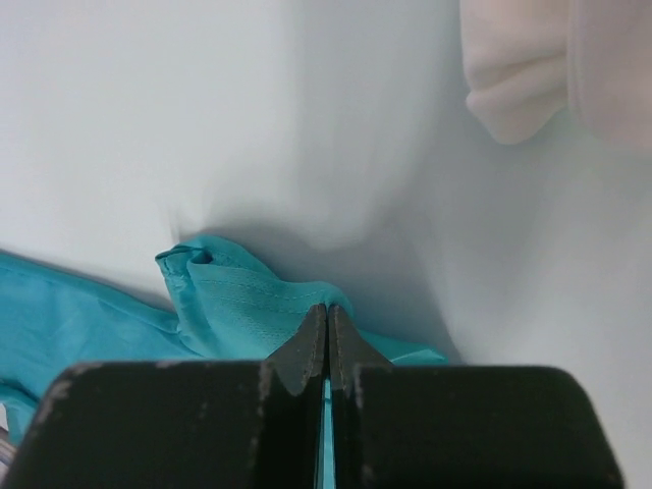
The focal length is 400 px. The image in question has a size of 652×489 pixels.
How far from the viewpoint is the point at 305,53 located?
6.36 inches

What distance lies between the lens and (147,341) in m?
0.284

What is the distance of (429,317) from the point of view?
186 mm

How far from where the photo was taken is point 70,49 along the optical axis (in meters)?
0.219

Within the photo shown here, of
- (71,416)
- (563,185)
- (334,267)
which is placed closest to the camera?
(71,416)

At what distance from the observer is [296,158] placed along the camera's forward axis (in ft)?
0.602

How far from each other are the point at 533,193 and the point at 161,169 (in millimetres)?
189

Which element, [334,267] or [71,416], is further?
[334,267]

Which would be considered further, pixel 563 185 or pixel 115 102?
pixel 115 102

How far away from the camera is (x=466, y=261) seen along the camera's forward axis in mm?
167

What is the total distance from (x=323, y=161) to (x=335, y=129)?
0.015 metres

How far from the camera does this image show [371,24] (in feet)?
0.480

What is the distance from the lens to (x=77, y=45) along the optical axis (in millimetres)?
216

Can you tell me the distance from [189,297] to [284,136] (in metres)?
0.114

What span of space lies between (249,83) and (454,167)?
3.90 inches

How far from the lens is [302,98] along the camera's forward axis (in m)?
0.171

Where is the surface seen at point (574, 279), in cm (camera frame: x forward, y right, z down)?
(15.2, 9.3, 1.2)

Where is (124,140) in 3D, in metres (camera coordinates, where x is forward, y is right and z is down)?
(0.228, -0.119, -0.062)

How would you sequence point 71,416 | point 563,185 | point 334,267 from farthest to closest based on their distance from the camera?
point 334,267
point 563,185
point 71,416

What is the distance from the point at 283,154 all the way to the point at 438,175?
0.072 m

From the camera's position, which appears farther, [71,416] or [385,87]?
[385,87]

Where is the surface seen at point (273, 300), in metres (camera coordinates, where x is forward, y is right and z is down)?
(0.208, -0.030, 0.027)

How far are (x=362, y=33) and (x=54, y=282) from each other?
302 millimetres
